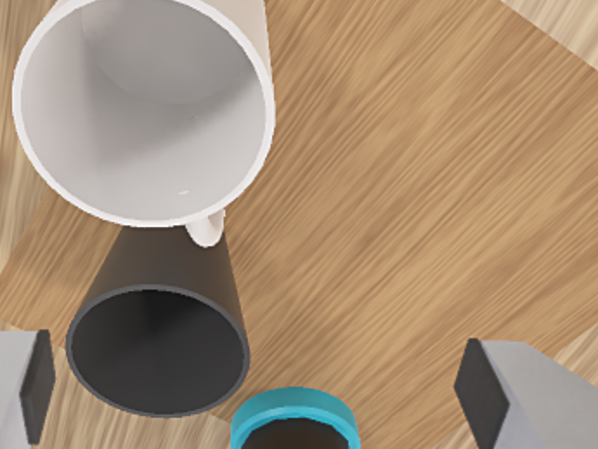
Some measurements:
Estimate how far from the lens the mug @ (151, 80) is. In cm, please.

32.9 cm

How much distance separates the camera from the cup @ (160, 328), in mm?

374 mm

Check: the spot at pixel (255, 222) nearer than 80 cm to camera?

yes

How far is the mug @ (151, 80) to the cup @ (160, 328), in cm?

13.9 cm

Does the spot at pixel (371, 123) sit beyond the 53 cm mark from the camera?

no

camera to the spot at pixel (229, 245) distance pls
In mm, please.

394 mm

